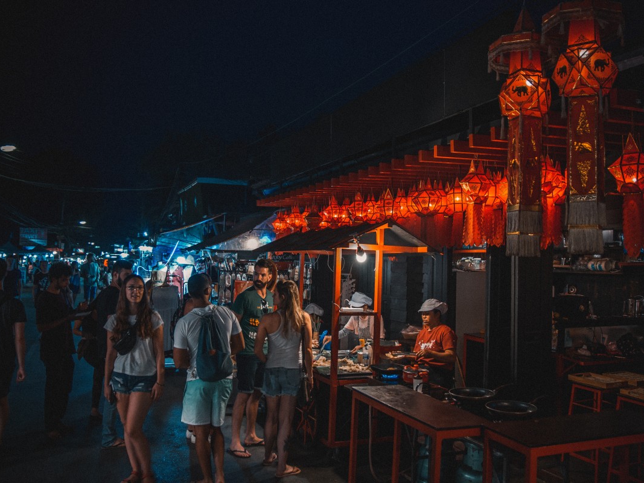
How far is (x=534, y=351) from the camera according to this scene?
22.6ft

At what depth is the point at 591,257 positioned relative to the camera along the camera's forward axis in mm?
9271

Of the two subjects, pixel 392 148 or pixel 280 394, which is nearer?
pixel 280 394

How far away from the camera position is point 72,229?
45432 millimetres

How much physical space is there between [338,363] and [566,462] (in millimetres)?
3548

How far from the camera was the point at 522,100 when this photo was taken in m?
4.25

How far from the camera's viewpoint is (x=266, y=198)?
13.1 meters

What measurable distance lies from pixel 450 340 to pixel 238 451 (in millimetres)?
3685

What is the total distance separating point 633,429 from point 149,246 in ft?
84.9

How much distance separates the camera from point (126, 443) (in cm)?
493

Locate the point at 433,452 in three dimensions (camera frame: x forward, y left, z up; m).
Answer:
(4.06, -0.97, -1.84)

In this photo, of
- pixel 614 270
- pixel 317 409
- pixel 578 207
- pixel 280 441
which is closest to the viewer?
pixel 578 207

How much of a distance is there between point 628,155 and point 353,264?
408 inches

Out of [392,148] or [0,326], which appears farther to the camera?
[392,148]

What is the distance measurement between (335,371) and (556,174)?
148 inches

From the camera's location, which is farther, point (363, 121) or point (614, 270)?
point (363, 121)

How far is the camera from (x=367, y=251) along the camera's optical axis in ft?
23.4

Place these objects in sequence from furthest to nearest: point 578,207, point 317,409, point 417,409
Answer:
point 317,409, point 417,409, point 578,207

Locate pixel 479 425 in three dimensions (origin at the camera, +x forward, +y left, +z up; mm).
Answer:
(4178, -1418, -1659)

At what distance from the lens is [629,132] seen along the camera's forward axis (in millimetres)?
4908

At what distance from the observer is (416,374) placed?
6.34 m

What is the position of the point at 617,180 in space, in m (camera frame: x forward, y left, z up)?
(4.57, -2.92, 0.60)

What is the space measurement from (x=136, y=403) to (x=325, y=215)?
265 inches
